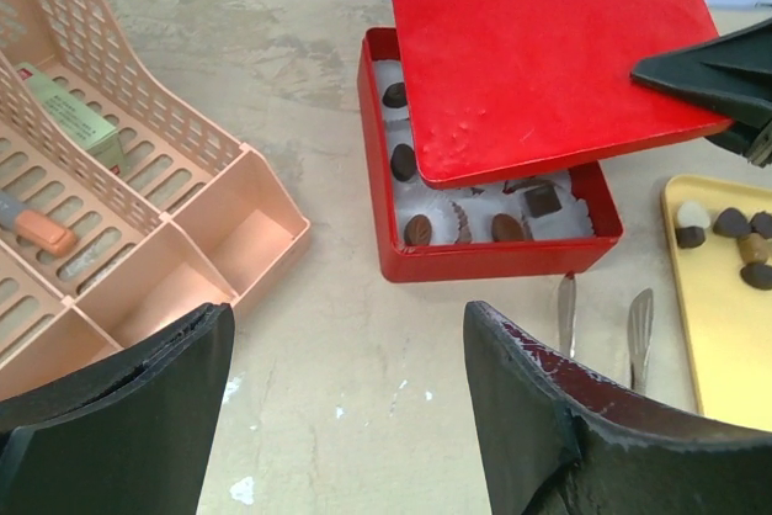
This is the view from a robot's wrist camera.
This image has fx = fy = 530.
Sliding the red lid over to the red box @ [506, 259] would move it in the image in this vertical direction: down.
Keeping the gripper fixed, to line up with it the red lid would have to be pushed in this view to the left.
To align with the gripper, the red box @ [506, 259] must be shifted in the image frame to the left.
